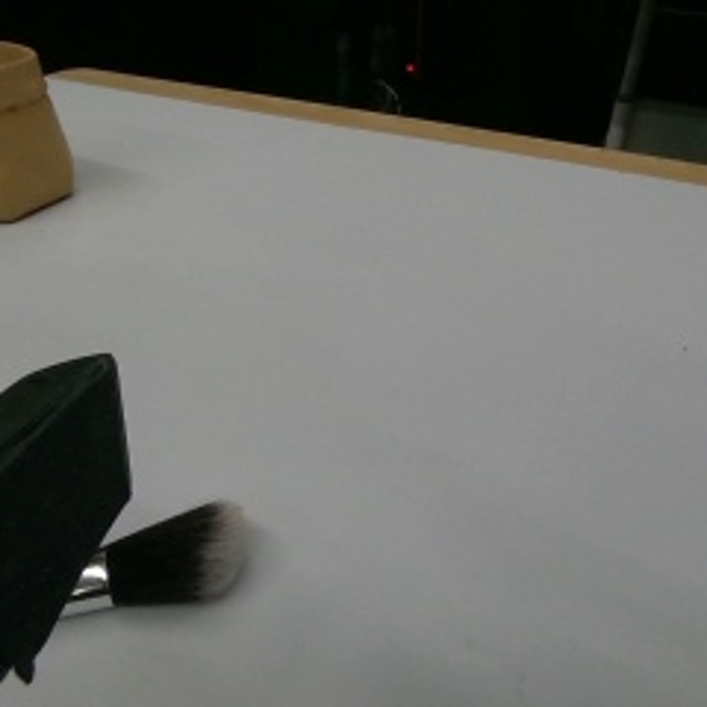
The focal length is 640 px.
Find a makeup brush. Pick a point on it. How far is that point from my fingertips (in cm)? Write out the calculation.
Where the fingertips would meet: at (420, 390), depth: about 11.2 cm
Makeup brush: at (175, 564), depth: about 16.1 cm
Forward = object depth - fingertip depth = 16.1 - 11.2 = 4.9 cm
Right of the fingertips: about -5.8 cm
Down from the fingertips: about 4.7 cm
Distance = sqrt(forward^2 + right^2 + down^2) = sqrt(4.9^2 + (-5.8)^2 + 4.7^2) = 8.9 cm
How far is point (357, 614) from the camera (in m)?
0.16
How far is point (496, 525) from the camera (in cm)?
18.5
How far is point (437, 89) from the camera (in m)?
1.92
